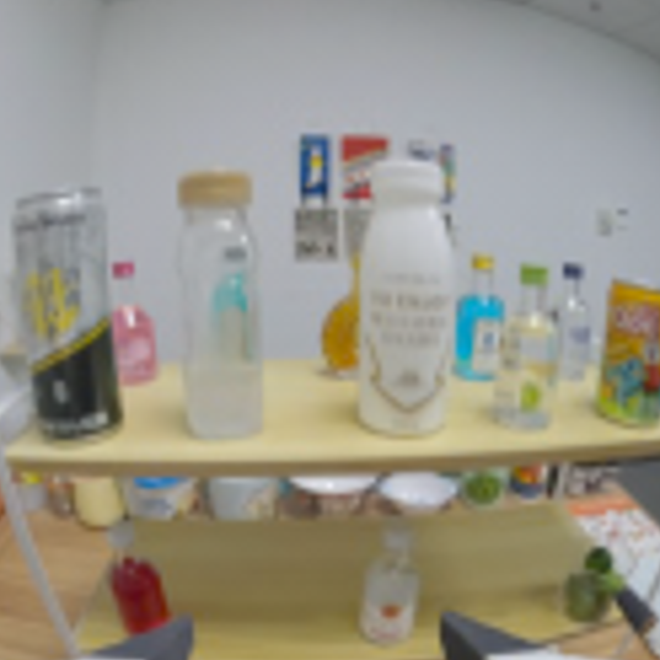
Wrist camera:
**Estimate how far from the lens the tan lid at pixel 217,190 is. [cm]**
That's 22.8 cm.

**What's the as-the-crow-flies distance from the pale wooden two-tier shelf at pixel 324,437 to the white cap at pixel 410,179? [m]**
Approximately 0.146 m.

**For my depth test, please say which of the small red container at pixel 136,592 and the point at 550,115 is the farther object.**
It would be the point at 550,115.

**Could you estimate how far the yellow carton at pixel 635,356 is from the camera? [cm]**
Close to 25.2 cm.

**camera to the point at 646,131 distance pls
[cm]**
199.9 cm.

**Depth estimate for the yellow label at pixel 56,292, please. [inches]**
Close to 8.6 in.

